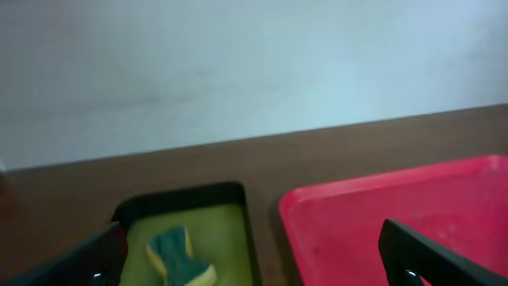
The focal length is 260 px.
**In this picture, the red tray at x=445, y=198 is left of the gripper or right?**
right

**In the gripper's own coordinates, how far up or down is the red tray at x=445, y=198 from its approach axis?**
down by 16.7 centimetres

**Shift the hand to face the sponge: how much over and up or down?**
left by 7.5 centimetres, down by 17.2 centimetres

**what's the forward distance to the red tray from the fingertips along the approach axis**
23.4 centimetres

